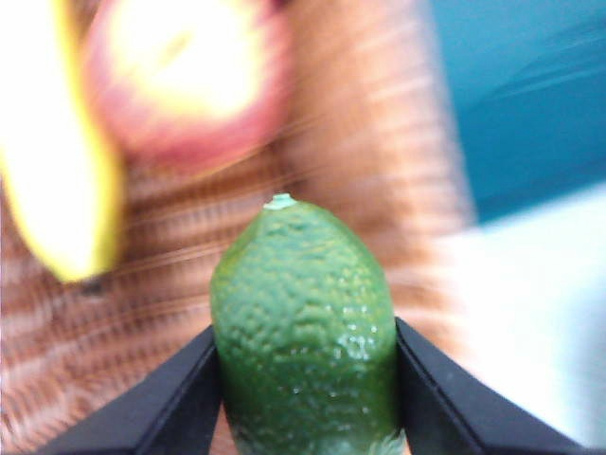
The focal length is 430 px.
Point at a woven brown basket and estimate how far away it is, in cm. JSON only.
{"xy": [379, 181], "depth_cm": 15.1}
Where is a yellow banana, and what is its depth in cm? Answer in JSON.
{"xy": [62, 181], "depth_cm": 15.5}
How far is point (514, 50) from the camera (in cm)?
22.9
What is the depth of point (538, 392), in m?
0.228
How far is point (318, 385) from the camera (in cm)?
8.7
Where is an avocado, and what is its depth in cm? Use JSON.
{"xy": [303, 332], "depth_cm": 8.7}
